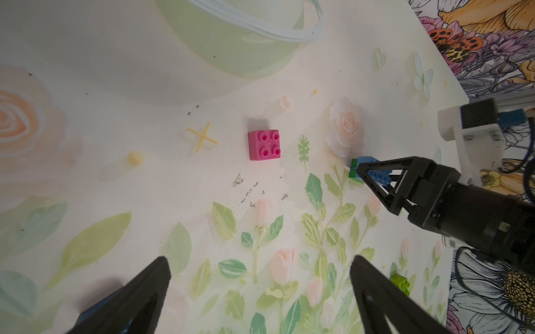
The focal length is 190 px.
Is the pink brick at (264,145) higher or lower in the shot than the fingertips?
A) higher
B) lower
A
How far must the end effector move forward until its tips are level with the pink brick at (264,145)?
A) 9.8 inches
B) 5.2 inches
B
